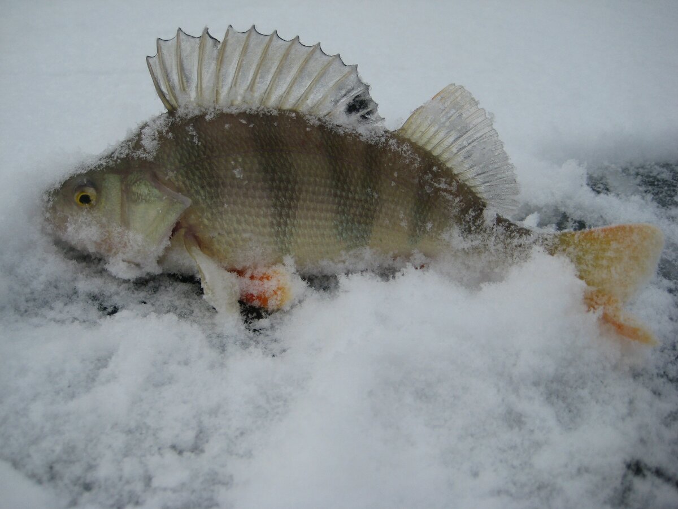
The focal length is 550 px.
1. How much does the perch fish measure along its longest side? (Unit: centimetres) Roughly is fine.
20 centimeters
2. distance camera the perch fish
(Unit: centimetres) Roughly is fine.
19 centimeters
